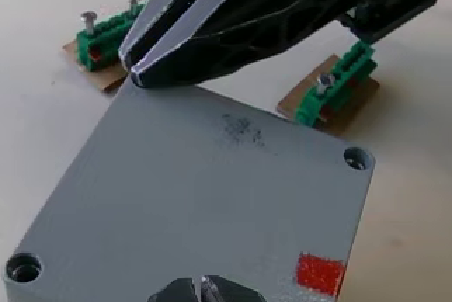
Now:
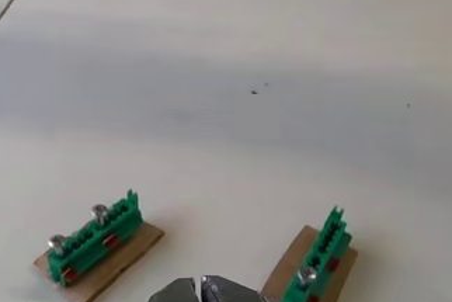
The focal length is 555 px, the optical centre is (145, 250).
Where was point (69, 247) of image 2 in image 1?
[99, 30]
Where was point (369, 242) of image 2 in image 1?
[392, 81]
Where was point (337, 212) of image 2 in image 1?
[367, 38]
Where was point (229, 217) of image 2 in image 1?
hidden
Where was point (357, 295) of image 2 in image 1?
[371, 122]
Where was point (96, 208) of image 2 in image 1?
out of view
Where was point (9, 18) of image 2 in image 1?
out of view
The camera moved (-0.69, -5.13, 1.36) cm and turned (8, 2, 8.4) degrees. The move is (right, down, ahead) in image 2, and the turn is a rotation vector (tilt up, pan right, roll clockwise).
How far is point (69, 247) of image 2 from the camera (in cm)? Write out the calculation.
Same point in image 1: (99, 30)
Lens distortion: small
Without the rotation = (99, 30) rotated by (-8, -2, -8.4) degrees = (57, 124)
Parallax in y = 124 - 247 = -123 px
Pixels from centre = 124 - 250 = -126 px
Depth = (focal length * move down - pixels from centre * move ahead) / parallax = (555 * (-5.13) - (-126) * 1.36) / (-123) = (-2847.15 - (-171.36)) / (-123) = -2675.79 / (-123) = 21.8 cm
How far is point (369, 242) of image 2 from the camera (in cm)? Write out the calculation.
Same point in image 1: (392, 81)
Lens distortion: small
Without the rotation = (392, 81) rotated by (-8, -2, -8.4) degrees = (341, 133)
Parallax in y = 133 - 242 = -109 px
Pixels from centre = 133 - 250 = -117 px
Depth = (focal length * move down - pixels from centre * move ahead) / parallax = (555 * (-5.13) - (-117) * 1.36) / (-109) = (-2847.15 - (-159.12)) / (-109) = -2688.03 / (-109) = 24.7 cm
